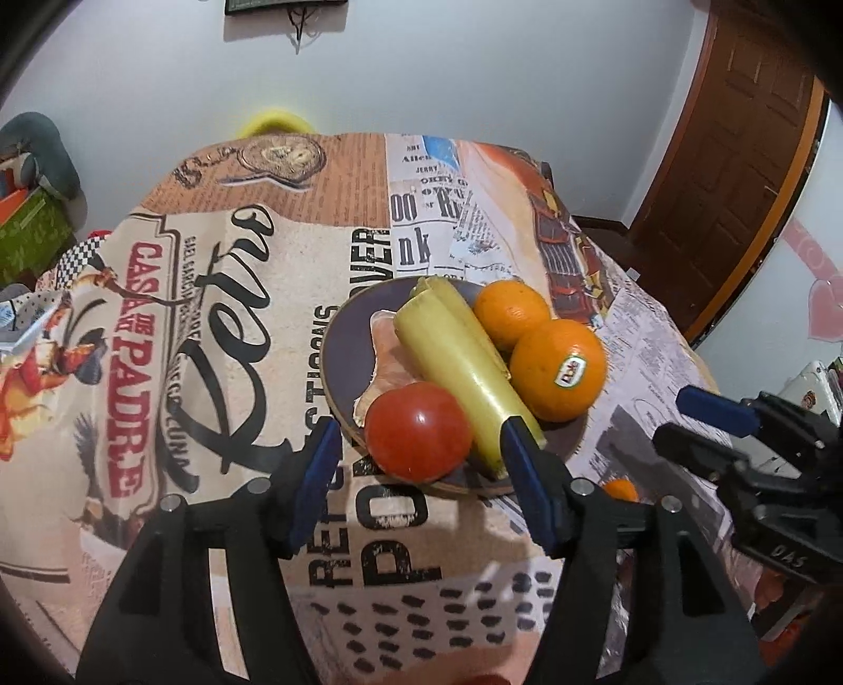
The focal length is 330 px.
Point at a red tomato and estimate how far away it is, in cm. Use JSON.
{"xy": [417, 431], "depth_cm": 13.2}
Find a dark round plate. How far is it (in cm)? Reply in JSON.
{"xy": [346, 360], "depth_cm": 20.3}
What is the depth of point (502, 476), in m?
0.16
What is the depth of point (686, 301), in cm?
145.4
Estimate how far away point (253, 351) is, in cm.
21.4
